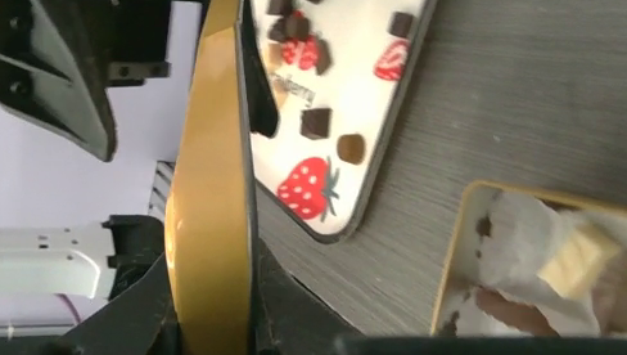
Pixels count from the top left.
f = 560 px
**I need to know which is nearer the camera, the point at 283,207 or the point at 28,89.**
the point at 28,89

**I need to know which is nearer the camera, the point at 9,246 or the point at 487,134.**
the point at 487,134

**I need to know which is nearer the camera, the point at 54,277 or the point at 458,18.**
the point at 458,18

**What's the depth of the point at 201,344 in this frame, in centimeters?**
about 8 centimeters

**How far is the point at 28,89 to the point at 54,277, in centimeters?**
about 31 centimeters

